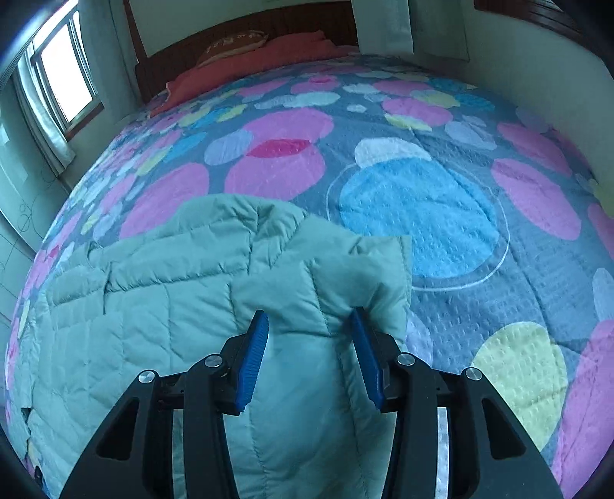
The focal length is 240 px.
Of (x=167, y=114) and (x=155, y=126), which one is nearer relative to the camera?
(x=155, y=126)

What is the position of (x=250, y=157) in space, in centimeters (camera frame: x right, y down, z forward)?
(-7.7, -13.0, 27.8)

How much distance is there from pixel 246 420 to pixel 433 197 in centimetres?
22.2

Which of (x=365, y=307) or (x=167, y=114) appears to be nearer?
(x=365, y=307)

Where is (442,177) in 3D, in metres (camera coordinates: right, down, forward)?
(0.133, -0.081, 0.202)

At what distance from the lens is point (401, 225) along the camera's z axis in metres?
0.177

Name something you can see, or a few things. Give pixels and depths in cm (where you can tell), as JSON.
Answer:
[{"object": "pale green quilted jacket", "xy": [184, 292], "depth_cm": 16.0}, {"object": "red pillow", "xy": [250, 61], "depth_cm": 76.6}, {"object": "dark wooden headboard", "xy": [184, 50]}, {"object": "window", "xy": [65, 73]}, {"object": "bedspread", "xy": [422, 215], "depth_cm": 17.9}]

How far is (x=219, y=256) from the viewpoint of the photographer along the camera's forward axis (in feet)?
0.572

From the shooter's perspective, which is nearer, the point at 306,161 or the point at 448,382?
the point at 448,382

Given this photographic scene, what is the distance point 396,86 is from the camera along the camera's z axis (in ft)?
1.312

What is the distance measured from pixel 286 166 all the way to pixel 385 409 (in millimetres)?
246

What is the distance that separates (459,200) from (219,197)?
0.221 m

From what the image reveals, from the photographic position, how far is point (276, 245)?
0.168 metres

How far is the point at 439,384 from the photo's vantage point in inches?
2.59

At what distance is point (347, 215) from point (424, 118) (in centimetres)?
24.8

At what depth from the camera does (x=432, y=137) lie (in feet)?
0.816

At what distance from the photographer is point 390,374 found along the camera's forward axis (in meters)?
0.072

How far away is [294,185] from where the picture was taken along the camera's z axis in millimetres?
230
